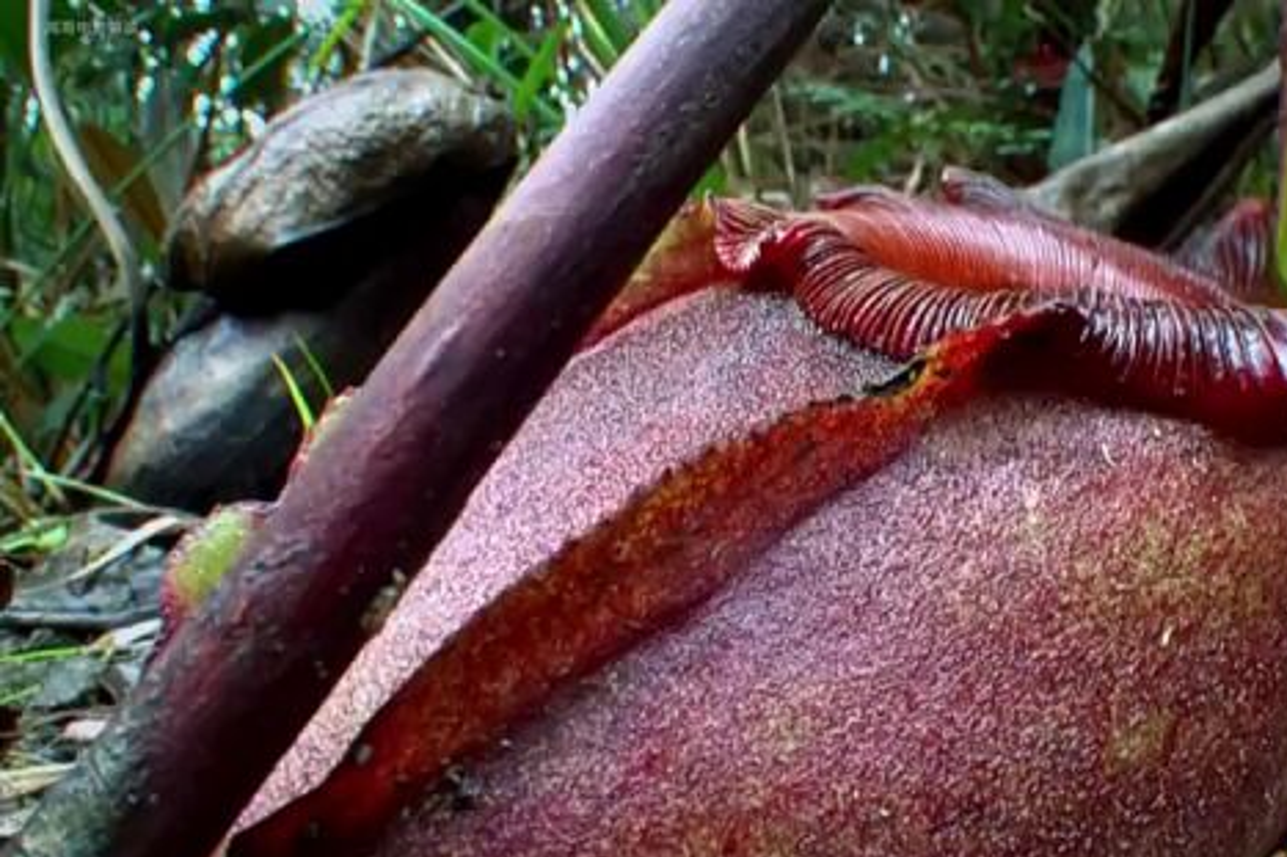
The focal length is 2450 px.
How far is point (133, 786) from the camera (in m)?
0.409
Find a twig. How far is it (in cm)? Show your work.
Location: (1147, 155)
Edge pixels: (1048, 210), (1277, 81)
Size in the image = √((1277 - 1048)² + (210 - 81)²) = 263 px
Actual size ≈ 7.9 cm
Depth = focal length × actual size / size in the image = 2450 × 7.9 / 263 = 73.6 cm
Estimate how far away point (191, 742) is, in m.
0.409
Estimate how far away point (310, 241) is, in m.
0.667
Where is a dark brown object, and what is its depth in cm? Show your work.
Location: (337, 188)
Edge pixels: (169, 279), (497, 103)
Size in the image = √((497 - 169)² + (279 - 103)²) = 372 px
Actual size ≈ 10.1 cm
Depth = focal length × actual size / size in the image = 2450 × 10.1 / 372 = 66.5 cm
